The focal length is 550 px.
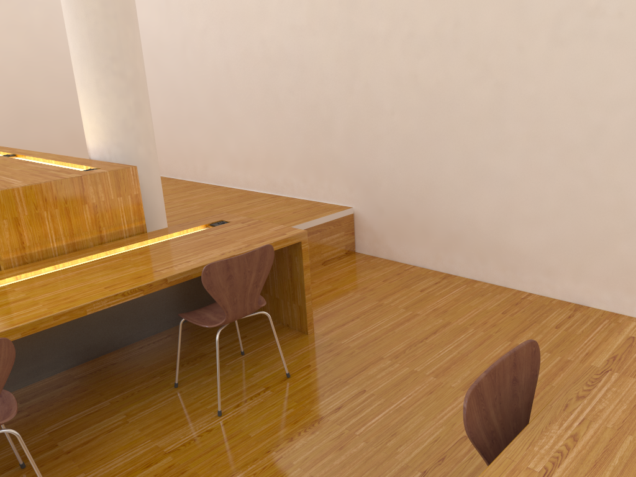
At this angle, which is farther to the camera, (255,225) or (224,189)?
(224,189)

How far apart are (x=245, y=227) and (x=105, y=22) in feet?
4.84

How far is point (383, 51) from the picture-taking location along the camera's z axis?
3.84 meters

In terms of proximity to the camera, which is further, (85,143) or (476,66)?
(85,143)

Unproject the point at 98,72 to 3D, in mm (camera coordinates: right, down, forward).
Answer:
(-1315, -991, 3298)

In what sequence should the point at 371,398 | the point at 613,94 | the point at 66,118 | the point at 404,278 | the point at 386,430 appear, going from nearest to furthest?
the point at 386,430 → the point at 371,398 → the point at 613,94 → the point at 404,278 → the point at 66,118

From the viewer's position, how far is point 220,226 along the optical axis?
3.17m

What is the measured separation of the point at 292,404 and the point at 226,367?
50cm

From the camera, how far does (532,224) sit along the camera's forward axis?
3384 millimetres

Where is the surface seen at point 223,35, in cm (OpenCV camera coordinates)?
(-86, -185, 502)

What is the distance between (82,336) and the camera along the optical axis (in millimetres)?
2932

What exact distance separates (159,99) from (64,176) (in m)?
3.46

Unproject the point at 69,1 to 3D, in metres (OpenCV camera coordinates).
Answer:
(-1.44, -1.38, 3.21)

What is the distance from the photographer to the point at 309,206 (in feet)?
14.8

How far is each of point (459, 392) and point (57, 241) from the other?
83.0 inches

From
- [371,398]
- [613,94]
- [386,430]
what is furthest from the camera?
[613,94]

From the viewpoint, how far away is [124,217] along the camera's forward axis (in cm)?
305

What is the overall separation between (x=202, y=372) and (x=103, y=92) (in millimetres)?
1803

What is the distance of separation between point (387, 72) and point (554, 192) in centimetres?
141

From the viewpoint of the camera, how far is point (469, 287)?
3.64 m

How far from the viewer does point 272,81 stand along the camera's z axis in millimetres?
4708

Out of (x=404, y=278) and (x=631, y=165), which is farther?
(x=404, y=278)

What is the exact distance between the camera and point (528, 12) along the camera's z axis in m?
3.09
